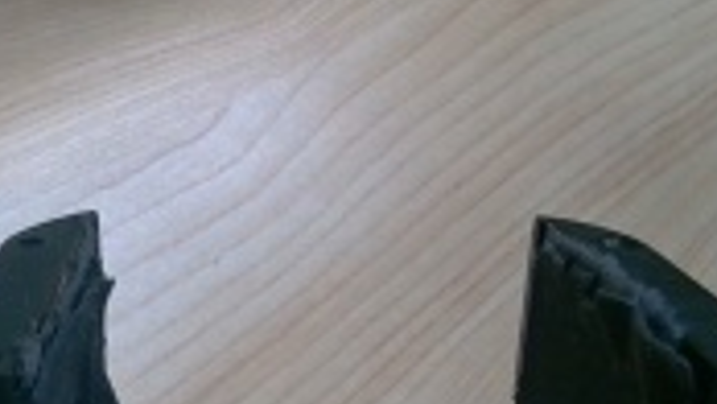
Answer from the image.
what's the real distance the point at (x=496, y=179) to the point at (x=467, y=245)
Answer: Around 1.0 inches.
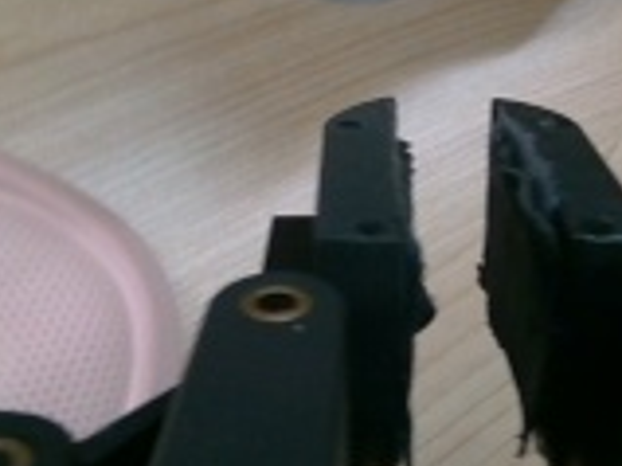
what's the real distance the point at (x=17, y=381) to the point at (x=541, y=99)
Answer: Around 6.0 inches.
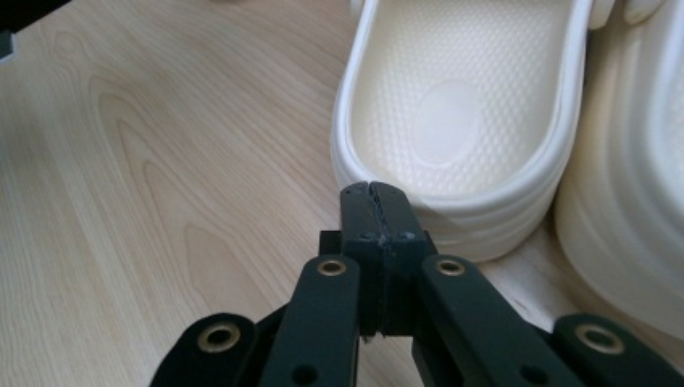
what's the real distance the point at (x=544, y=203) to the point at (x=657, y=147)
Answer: Around 1.5 inches.
